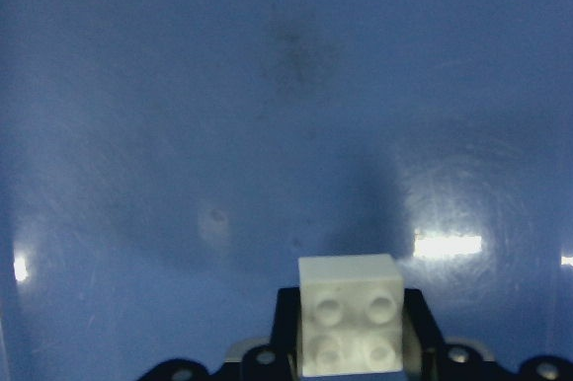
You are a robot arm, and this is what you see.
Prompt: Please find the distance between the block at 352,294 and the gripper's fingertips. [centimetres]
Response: 2.4 cm

